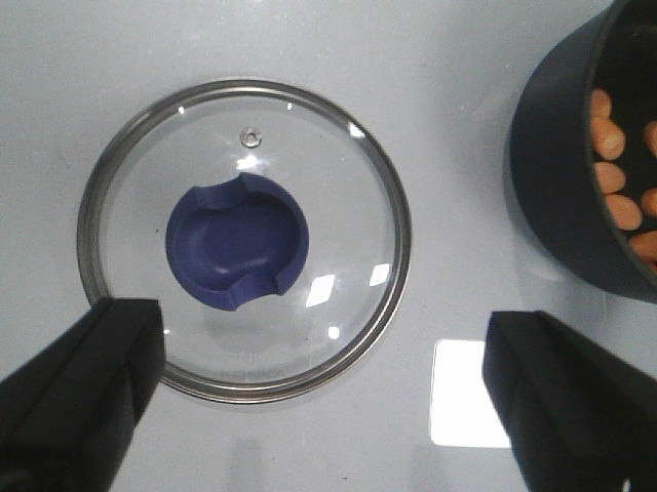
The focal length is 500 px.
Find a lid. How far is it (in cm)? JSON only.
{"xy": [244, 205], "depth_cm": 22.2}
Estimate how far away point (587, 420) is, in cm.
7.4
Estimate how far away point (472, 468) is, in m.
0.279
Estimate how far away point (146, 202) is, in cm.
26.9
